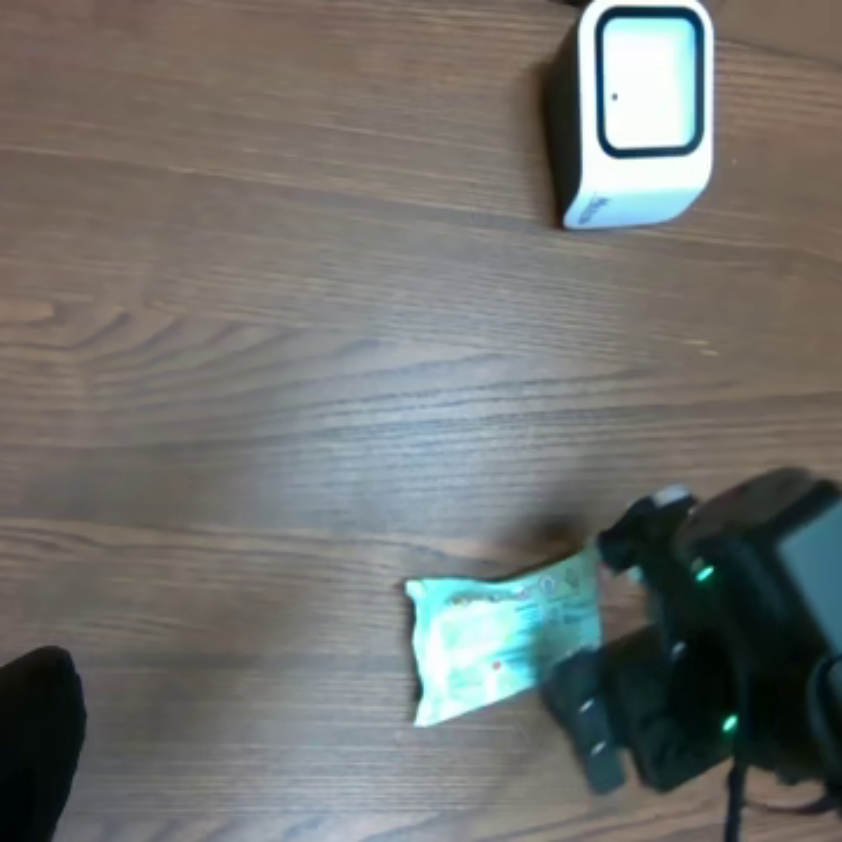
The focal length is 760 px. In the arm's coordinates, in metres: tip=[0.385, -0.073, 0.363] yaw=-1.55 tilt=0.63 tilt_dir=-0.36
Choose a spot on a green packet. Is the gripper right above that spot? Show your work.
Green packet: at (501, 630)
Where the gripper would land: (304, 555)
Error right in the image ≈ 0.119 m
Error up in the image ≈ -0.045 m
Image right, in the arm's axes = (cos(yaw), sin(yaw)) = (cos(-1.55), sin(-1.55)) = (0.021, -1.000)
Image up, in the arm's axes = (-sin(yaw), cos(yaw)) = (1.000, 0.021)
Move = error right × image right + error up × image up = 0.119 × (0.021, -1.000) + (-0.045) × (1.000, 0.021) = (-0.043, -0.120) m
New position = tip + move = (0.385, -0.073) + (-0.043, -0.120) = (0.342, -0.193) m
Distance to move = √((-0.043)² + (-0.120)²) = 0.127 m
Lined up (within 0.02 m)? 0.127 ≥ 0.02, so no
